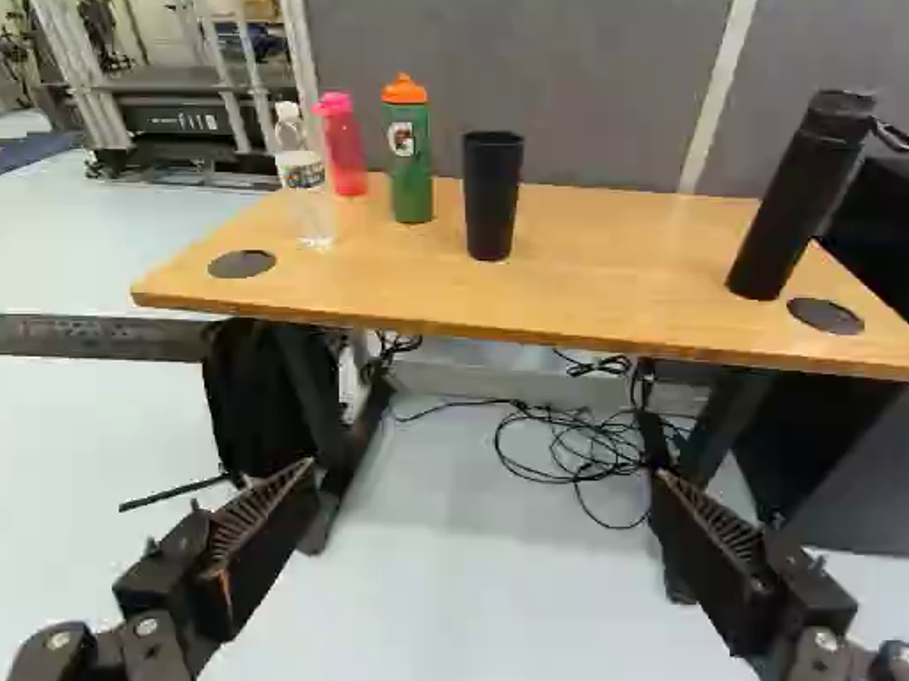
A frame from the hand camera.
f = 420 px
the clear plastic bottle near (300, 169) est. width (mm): 61
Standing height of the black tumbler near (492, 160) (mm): 165
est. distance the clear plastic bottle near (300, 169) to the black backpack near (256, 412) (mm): 662
